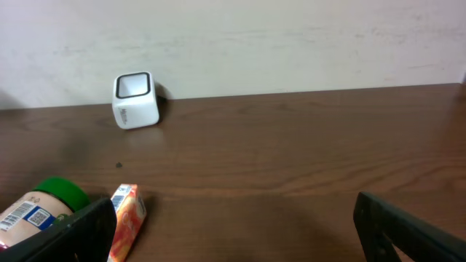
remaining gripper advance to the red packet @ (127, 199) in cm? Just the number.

12.9

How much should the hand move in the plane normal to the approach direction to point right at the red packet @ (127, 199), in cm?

left 11.4, down 10.4

